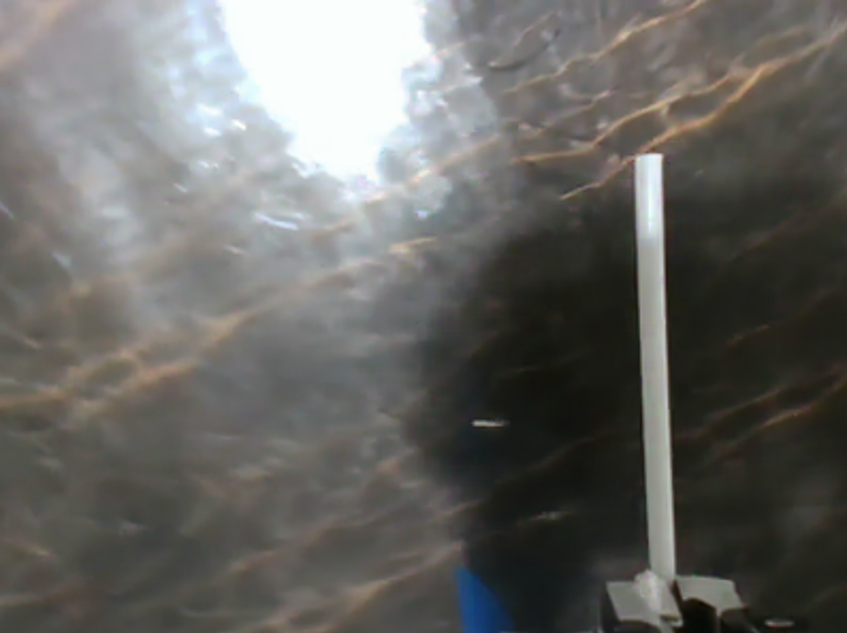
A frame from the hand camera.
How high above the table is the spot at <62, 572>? 0.0cm
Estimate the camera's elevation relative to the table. 43.5cm
